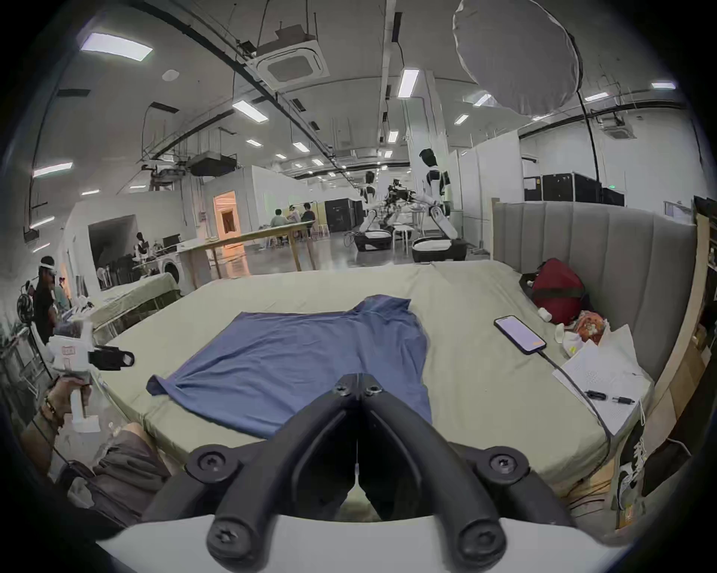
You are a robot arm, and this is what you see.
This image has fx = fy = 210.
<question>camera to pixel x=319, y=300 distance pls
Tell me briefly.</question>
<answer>From the viewpoint of this photo, pixel x=319, y=300 is 32.2in away.</answer>
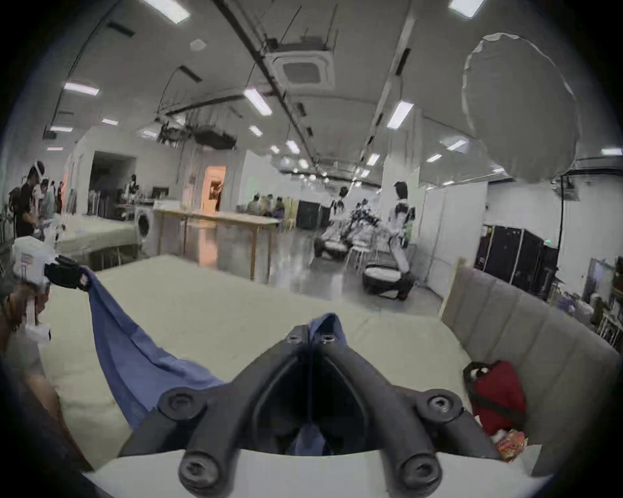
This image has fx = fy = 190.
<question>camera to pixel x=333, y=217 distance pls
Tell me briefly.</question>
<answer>From the viewpoint of this photo, pixel x=333, y=217 is 148.6in away.</answer>
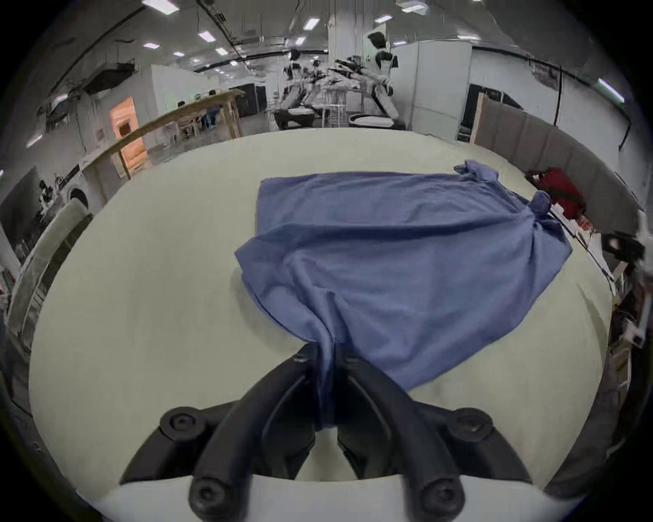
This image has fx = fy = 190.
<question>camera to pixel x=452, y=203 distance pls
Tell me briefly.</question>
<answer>From the viewpoint of this photo, pixel x=452, y=203 is 9.3in away.</answer>
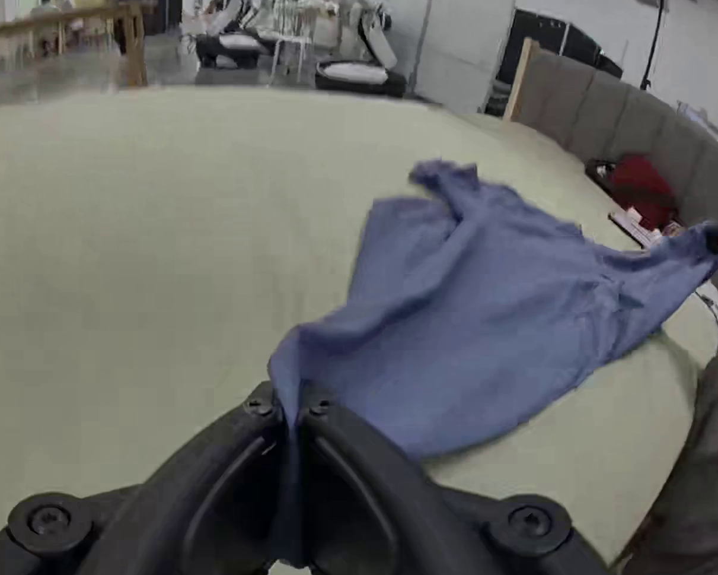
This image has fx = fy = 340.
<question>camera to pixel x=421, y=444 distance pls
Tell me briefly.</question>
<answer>From the viewpoint of this photo, pixel x=421, y=444 is 7.5in away.</answer>
